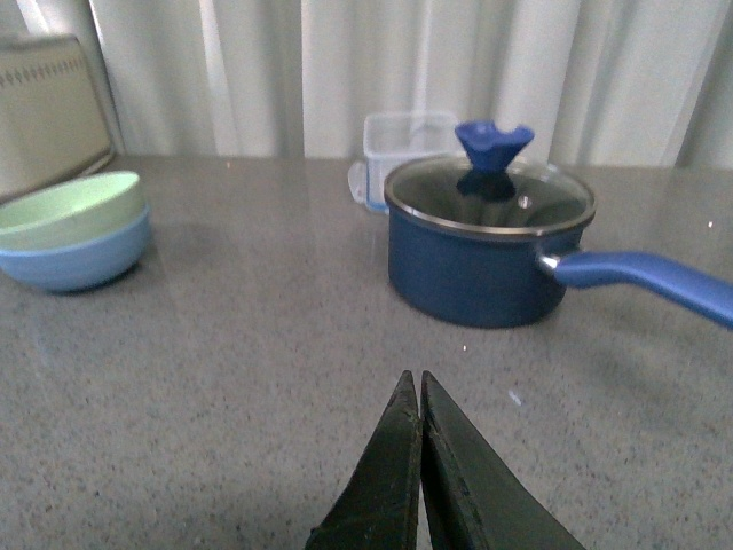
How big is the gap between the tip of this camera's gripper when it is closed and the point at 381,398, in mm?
208

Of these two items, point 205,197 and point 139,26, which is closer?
point 205,197

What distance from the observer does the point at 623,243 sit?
1.633 feet

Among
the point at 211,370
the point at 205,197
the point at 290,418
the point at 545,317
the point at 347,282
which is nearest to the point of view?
the point at 290,418

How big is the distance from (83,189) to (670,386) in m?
0.545

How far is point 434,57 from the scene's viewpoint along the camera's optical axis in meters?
0.657

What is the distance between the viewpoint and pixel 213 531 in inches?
8.89

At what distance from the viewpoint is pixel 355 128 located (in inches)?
28.89

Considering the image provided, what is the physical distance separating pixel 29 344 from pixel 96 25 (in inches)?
21.35

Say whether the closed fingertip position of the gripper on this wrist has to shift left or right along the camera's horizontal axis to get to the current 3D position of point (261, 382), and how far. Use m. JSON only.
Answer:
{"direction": "left", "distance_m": 0.080}

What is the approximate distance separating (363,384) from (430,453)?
23.6 cm

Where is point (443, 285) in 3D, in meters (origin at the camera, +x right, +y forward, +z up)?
(0.059, 0.351, -0.004)

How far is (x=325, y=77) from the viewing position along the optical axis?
2.241 feet

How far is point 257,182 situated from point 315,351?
0.383 metres

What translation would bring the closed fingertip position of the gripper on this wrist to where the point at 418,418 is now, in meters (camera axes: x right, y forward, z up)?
(0.001, -0.018, -0.003)

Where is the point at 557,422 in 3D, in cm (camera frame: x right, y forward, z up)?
(11.9, 28.4, -8.9)

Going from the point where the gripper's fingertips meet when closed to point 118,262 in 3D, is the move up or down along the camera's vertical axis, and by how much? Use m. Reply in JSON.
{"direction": "up", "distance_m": 0.038}

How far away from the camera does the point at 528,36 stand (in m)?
0.628

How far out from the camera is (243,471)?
0.254 m

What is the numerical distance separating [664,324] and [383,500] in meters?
0.389

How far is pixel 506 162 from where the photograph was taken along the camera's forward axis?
0.354 meters

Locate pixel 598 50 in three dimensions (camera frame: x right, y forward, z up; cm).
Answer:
(33.1, 64.7, 32.9)

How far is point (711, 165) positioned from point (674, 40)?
0.749ft

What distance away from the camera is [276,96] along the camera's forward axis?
722 millimetres

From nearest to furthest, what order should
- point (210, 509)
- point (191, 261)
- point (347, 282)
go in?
point (210, 509)
point (347, 282)
point (191, 261)

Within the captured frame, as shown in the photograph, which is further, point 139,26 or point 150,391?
point 139,26

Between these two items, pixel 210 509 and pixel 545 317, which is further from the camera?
pixel 545 317
